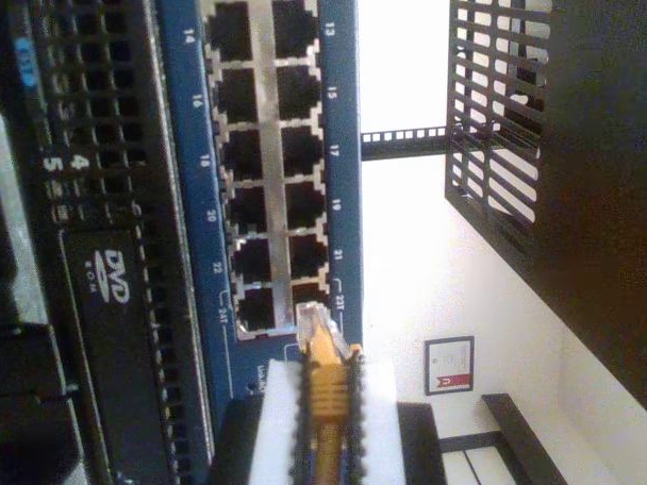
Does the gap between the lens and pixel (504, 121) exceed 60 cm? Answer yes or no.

No

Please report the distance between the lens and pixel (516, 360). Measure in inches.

155.1 in

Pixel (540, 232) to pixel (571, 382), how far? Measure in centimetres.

379.7 cm

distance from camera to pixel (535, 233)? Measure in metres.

0.416 m

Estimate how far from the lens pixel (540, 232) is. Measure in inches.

16.1 in

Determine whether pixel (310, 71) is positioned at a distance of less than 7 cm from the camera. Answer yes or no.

No

